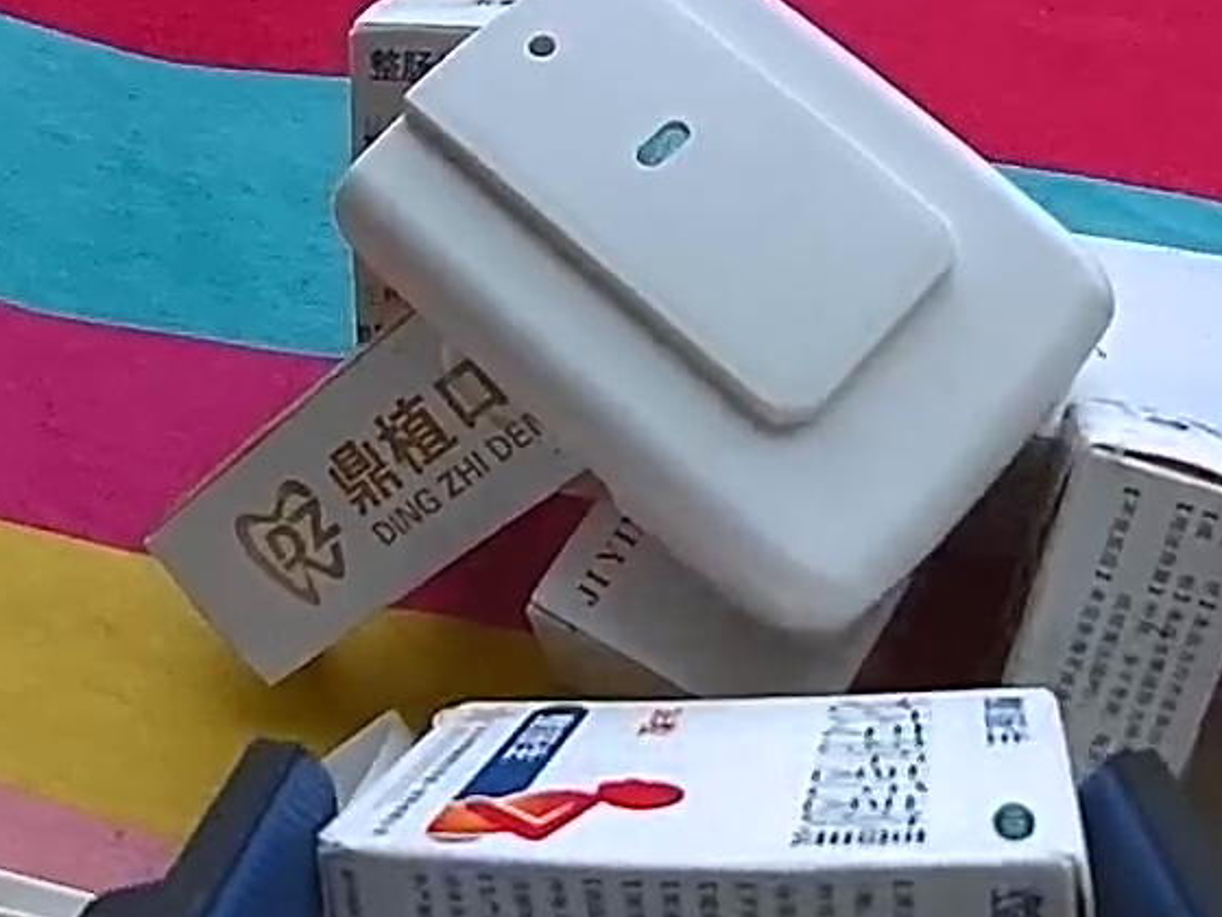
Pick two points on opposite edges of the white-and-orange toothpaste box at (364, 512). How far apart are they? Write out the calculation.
True size ~ 3.0 cm
Opposite edges: (283, 412), (422, 584)
Apparent size = sqrt((422 - 283)**2 + (584 - 412)**2) = 221 px
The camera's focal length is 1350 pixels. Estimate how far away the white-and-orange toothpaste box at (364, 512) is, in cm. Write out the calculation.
Distance from the camera = focal length * true size / apparent size = 1350 * 3.0 / 221 = 18.3 cm
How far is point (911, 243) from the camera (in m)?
0.154
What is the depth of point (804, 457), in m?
0.147
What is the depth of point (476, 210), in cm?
15.4
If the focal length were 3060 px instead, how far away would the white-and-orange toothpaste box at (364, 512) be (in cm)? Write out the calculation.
Distance from the camera = focal length * true size / apparent size = 3060 * 3.0 / 221 = 41.5 cm
